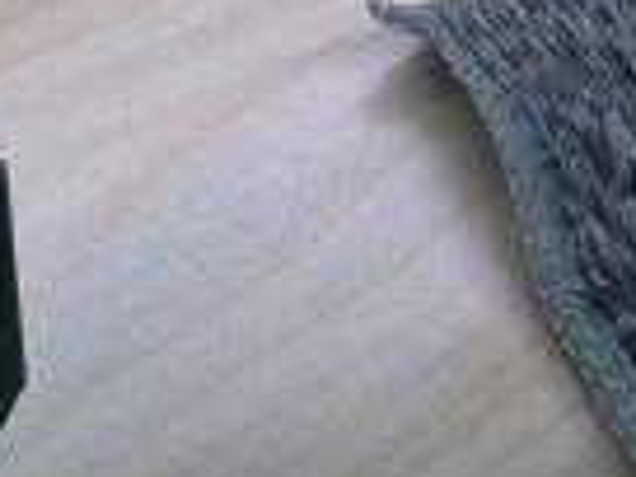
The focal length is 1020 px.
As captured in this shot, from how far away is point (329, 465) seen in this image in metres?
0.128

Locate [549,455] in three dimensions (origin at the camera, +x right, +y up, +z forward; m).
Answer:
(0.029, -0.027, 0.127)

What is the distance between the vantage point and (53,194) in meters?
0.143

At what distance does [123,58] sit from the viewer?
151 mm

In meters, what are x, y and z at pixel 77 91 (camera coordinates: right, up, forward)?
(-0.036, 0.022, 0.150)

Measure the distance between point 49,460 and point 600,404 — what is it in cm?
7.0

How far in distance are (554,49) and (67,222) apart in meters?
0.074

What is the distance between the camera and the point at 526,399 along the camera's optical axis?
5.13 inches

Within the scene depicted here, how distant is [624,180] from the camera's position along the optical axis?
0.459 ft

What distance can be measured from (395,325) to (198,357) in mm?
26

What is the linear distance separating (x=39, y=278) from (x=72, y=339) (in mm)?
10

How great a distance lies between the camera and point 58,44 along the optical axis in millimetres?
153

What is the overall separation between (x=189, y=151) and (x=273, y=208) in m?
0.015

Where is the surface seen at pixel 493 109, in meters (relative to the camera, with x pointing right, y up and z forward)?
(0.025, 0.018, 0.142)

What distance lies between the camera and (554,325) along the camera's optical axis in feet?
0.436

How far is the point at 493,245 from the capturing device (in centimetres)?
13.8

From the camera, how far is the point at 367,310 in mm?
135

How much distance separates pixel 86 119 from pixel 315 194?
0.036m
